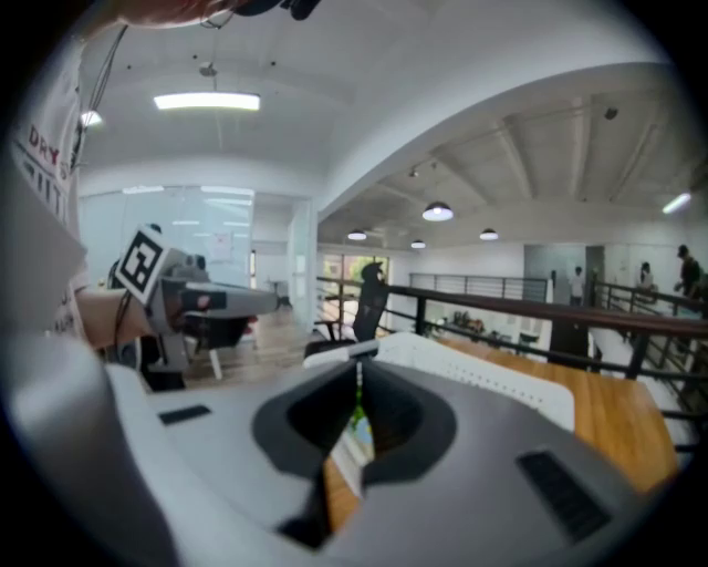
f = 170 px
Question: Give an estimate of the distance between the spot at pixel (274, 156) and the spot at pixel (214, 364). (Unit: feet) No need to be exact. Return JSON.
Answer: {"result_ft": 11}

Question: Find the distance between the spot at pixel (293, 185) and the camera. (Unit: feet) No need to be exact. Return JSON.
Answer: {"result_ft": 9}

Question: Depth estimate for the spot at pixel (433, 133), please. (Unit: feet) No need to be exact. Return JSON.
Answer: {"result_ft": 3}

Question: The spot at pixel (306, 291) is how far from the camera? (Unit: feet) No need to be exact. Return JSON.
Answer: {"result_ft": 9}

